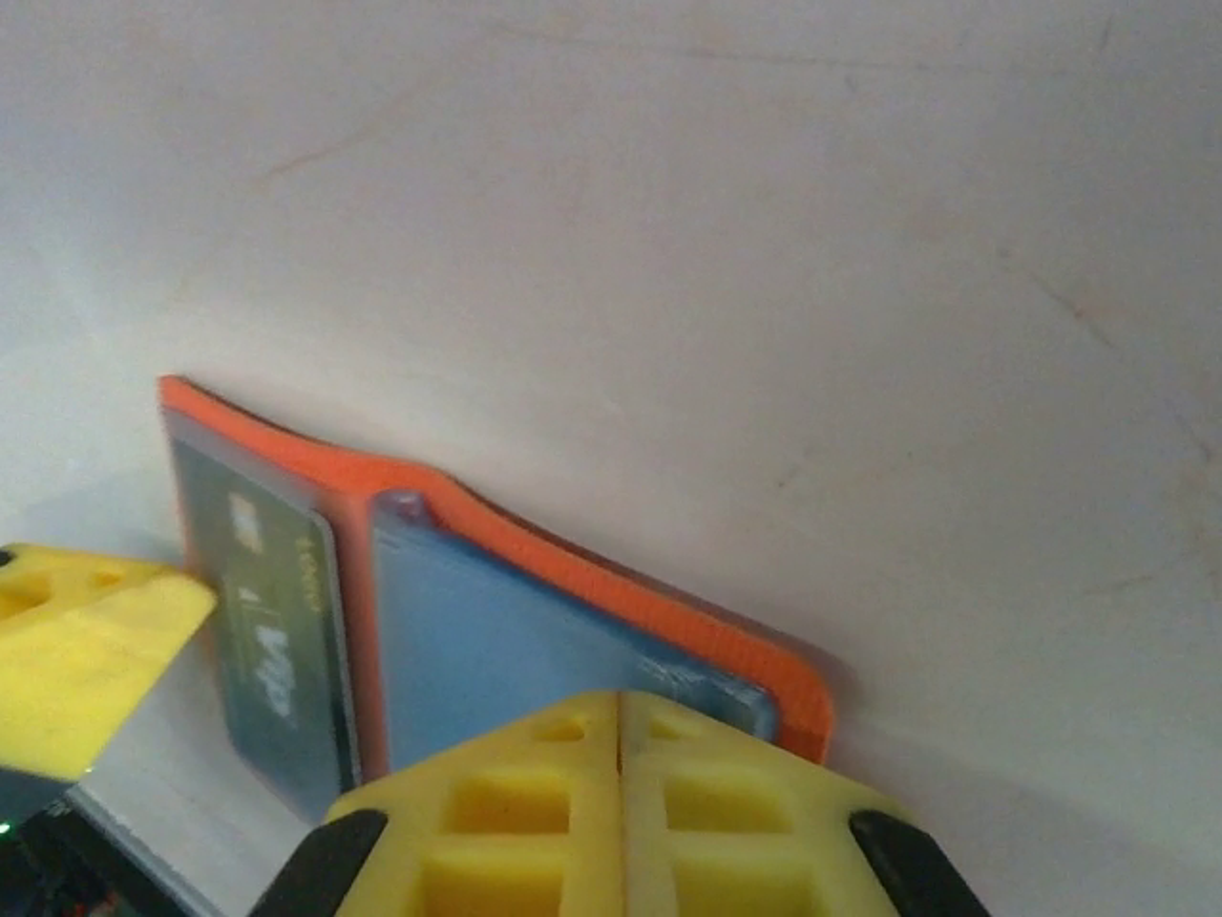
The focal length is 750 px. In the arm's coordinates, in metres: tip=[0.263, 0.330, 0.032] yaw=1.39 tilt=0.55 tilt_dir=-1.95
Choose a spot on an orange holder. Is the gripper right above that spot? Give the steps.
Orange holder: at (573, 564)
Going straight down, the gripper lands at: (680, 655)
Offset right in the image ≈ -0.015 m
Offset up in the image ≈ 0.014 m
Image right, in the arm's axes = (cos(yaw), sin(yaw)) = (cos(1.39), sin(1.39)) = (0.180, 0.984)
Image up, in the arm's axes = (-sin(yaw), cos(yaw)) = (-0.984, 0.180)
Move = offset right × image right + offset up × image up = -0.015 × (0.180, 0.984) + 0.014 × (-0.984, 0.180) = (-0.016, -0.012) m
Goal = tip + move = (0.263, 0.330) + (-0.016, -0.012) = (0.247, 0.318) m
Distance to move = √((-0.016)² + (-0.012)²) = 0.02000 m
Lined up (within 0.02 m)? 0.02000 ≥ 0.02, so no
